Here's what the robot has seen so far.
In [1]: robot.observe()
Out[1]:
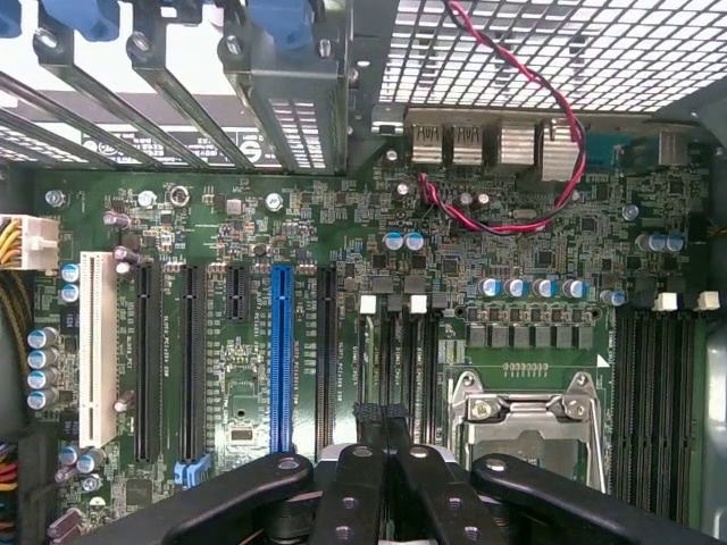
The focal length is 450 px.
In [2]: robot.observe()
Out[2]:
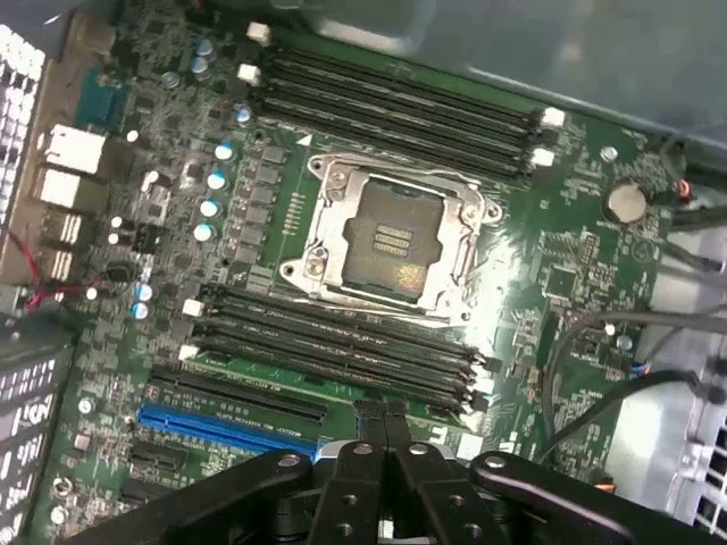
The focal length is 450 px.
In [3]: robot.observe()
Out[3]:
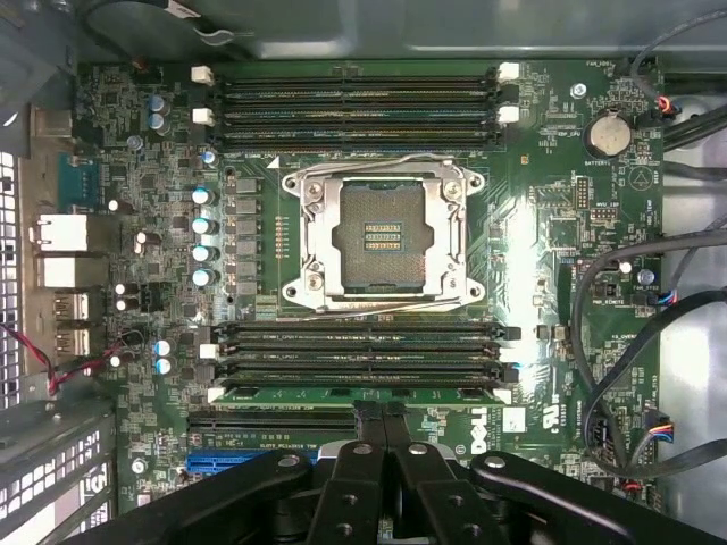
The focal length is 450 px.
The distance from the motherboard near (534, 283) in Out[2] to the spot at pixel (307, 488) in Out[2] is 17.7 centimeters.
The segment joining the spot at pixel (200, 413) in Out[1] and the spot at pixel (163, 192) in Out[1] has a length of 10.4 centimeters.
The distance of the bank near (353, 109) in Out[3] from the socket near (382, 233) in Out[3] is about 6.4 centimeters.
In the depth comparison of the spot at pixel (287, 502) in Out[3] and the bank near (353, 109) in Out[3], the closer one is the spot at pixel (287, 502) in Out[3].
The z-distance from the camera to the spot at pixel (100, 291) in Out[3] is 23.1 centimeters.
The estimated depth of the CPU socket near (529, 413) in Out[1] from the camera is 20.8 centimeters.
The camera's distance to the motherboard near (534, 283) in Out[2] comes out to 23.5 centimeters.
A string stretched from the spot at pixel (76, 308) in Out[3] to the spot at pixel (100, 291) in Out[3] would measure 1.5 centimeters.
